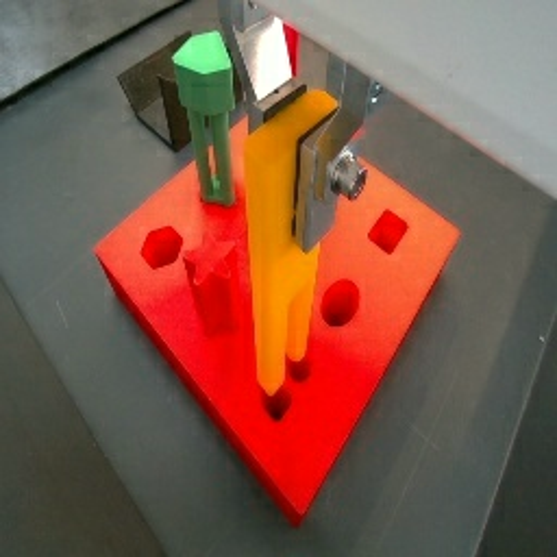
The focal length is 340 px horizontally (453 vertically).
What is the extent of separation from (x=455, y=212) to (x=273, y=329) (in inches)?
11.91

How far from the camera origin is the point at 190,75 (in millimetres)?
231

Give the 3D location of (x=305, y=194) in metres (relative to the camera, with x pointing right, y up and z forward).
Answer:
(0.012, 0.023, 0.123)

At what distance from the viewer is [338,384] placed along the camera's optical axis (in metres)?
0.239

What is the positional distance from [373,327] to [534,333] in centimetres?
17.6

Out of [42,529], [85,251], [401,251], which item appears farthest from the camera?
[85,251]

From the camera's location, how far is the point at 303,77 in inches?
19.48

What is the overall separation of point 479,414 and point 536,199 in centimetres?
23.4

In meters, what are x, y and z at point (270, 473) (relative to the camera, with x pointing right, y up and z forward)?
(-0.001, -0.090, 0.213)

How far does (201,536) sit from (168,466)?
0.046 metres

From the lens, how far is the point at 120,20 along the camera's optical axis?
52.5cm

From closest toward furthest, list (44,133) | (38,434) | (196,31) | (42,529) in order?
(42,529) → (38,434) → (44,133) → (196,31)

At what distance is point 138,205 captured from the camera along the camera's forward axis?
0.378m

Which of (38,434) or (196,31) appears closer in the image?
(38,434)

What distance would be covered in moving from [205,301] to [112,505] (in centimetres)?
12.5

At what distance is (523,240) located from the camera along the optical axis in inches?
14.33

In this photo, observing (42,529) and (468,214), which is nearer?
(42,529)

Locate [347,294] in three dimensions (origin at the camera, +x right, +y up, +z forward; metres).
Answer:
(0.063, -0.009, 0.286)

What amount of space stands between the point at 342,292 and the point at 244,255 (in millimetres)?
85

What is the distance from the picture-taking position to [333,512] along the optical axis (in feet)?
0.810

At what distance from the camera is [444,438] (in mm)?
271

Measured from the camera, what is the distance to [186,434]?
0.270 meters
